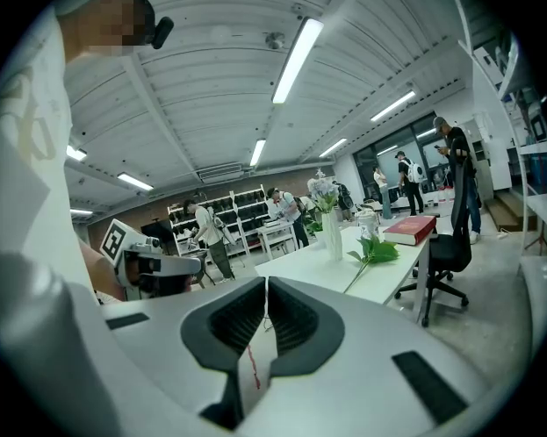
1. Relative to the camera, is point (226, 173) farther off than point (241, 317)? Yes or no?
yes
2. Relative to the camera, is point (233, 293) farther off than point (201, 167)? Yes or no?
no
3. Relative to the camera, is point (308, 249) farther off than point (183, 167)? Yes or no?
no
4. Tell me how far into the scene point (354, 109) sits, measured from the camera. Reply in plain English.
2.32 m.
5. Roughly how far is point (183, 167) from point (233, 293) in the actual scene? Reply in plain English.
Somewhere around 4.18 m.
